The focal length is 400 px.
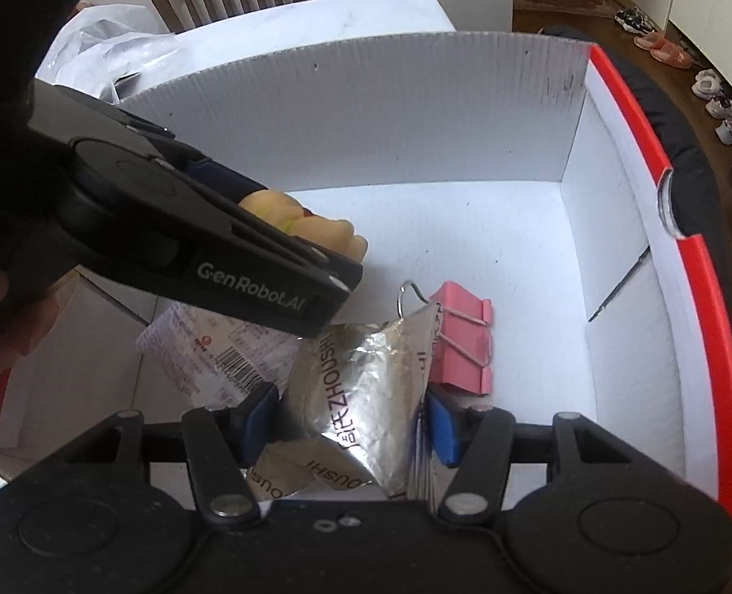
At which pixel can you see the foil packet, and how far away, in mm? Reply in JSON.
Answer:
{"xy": [359, 386], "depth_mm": 115}

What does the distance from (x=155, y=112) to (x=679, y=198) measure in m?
0.321

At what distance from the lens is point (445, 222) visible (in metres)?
0.237

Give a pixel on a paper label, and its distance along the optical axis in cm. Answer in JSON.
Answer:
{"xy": [213, 348], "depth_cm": 17.8}

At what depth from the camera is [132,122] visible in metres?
0.144

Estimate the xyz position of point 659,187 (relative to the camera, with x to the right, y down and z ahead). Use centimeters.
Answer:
(10.7, -4.0, 11.2)

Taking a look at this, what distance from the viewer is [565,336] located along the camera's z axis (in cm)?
19.6

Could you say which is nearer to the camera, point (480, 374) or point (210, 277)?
point (210, 277)

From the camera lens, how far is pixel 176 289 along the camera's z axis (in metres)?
0.087

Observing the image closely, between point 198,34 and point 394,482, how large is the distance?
604 millimetres

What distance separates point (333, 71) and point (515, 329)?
165 millimetres

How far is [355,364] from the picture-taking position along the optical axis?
0.119 metres

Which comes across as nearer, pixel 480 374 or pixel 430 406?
pixel 430 406

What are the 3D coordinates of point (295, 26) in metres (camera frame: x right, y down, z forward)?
(-0.082, -0.327, 0.396)

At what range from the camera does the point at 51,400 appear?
15.2 cm

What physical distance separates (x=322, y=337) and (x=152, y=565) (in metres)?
0.094

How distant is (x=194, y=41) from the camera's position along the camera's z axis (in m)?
0.435

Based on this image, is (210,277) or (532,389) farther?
(532,389)

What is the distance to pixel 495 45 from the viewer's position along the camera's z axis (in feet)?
0.517
